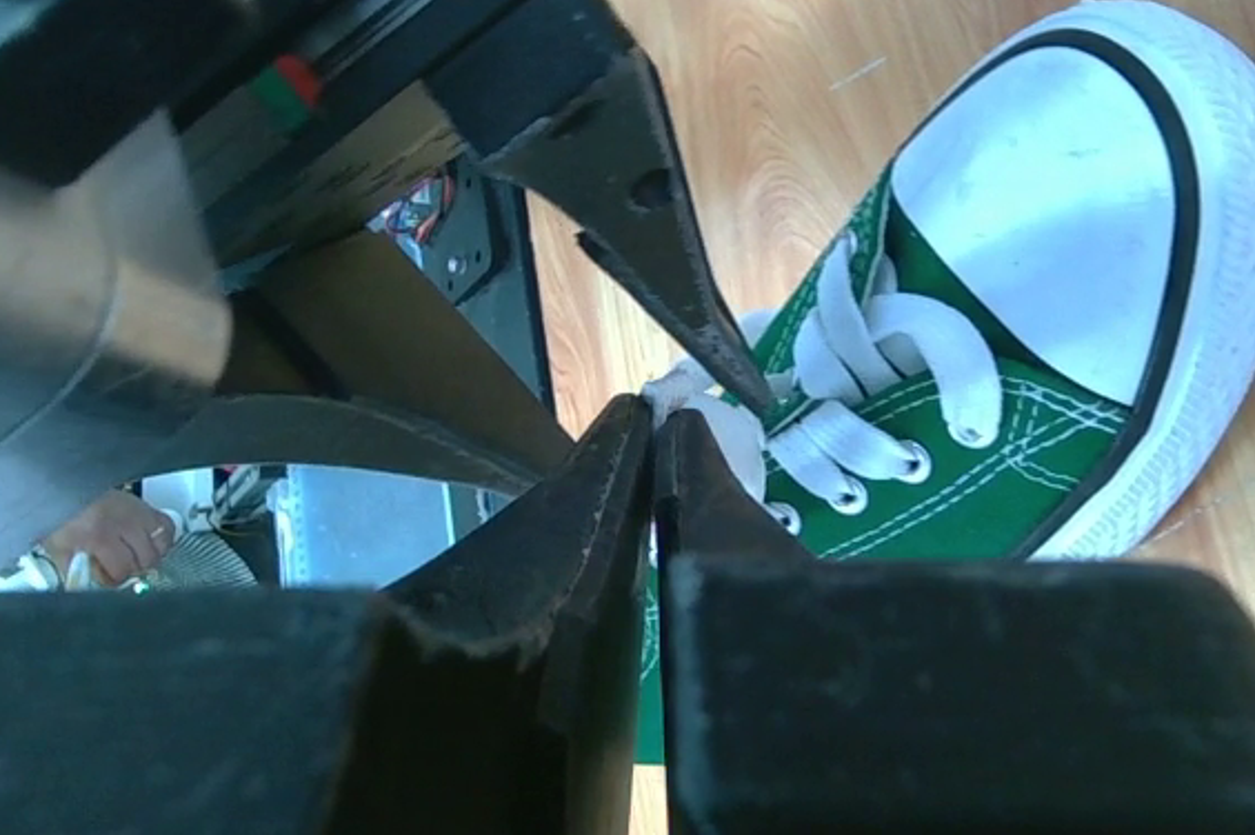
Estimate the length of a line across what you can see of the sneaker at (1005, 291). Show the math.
Actual size ≈ 8.4 cm
Endpoints: (887, 171), (1191, 479)
Apparent size = √((1191 − 887)² + (479 − 171)²) = 433 px
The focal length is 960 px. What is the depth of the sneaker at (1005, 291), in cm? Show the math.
Distance = focal length × actual size / apparent size = 960 × 8.4 / 433 = 18.6 cm
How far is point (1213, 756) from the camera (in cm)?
3.0
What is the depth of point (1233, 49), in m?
0.162
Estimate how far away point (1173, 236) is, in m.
0.158
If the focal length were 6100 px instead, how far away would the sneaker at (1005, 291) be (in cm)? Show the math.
Distance = focal length × actual size / apparent size = 6100 × 8.4 / 433 = 118.3 cm
